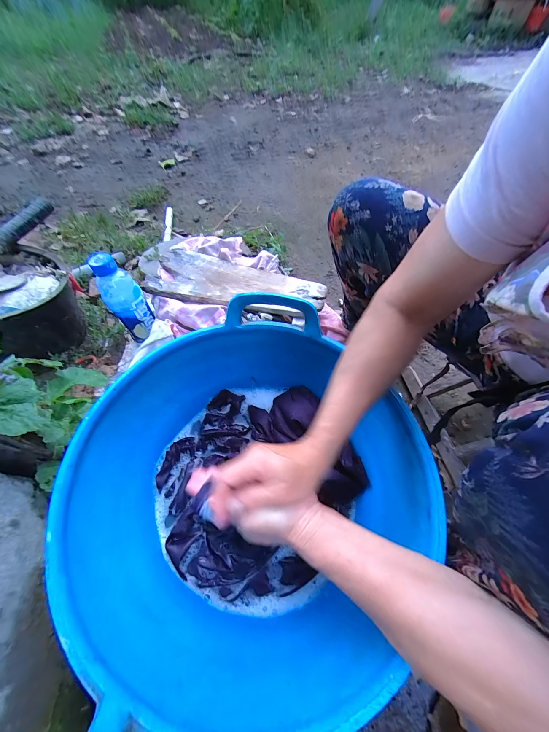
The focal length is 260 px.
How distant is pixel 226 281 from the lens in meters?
0.594

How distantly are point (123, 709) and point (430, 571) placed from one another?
0.799 ft

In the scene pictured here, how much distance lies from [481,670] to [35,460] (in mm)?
507

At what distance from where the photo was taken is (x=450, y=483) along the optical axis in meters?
0.497

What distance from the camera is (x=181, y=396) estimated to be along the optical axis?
0.423 meters

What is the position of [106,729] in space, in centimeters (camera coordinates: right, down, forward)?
(-11.0, 23.7, 16.9)

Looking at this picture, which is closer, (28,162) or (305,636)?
(305,636)

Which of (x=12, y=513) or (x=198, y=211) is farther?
(x=198, y=211)

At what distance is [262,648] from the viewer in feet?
0.879

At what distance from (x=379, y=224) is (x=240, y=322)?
0.227m

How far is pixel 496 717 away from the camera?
0.143m

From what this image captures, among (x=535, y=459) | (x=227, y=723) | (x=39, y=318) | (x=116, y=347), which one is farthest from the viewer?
(x=116, y=347)

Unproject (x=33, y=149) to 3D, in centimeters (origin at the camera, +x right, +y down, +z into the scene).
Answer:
(-132.5, -119.3, 143.0)

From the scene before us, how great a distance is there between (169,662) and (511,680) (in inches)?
10.56

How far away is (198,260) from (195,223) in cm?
53.0

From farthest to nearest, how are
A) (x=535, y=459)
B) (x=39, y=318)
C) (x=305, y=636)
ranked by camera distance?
1. (x=39, y=318)
2. (x=305, y=636)
3. (x=535, y=459)

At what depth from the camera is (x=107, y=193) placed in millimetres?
1169

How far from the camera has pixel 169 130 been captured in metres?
1.569

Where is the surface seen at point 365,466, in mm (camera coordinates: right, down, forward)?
(131, 144, 373)

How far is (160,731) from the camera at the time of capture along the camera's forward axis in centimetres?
18.2

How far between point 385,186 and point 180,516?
1.712 feet

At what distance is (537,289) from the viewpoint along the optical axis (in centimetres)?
15.3

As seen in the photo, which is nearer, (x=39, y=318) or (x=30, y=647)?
(x=30, y=647)
